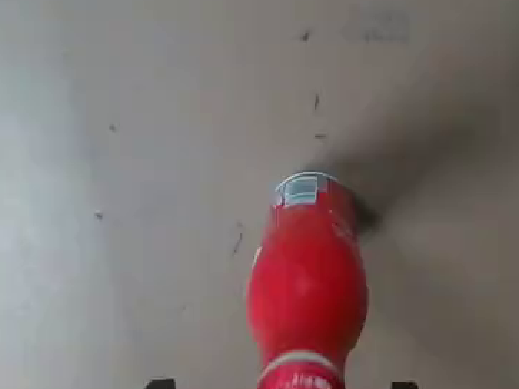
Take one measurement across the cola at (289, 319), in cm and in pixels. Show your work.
True size: about 4.3 cm
Endpoints: (248, 319), (365, 319)
Size in the image = 365 - 248 = 117 px
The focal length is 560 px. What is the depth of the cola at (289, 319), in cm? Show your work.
Distance from the camera = focal length * true size / size in the image = 560 * 4.3 / 117 = 20.6 cm
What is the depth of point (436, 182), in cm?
32.3
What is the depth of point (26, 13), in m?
0.295
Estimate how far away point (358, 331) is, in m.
0.203
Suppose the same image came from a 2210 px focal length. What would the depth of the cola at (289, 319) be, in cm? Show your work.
Distance from the camera = focal length * true size / size in the image = 2210 * 4.3 / 117 = 81.2 cm
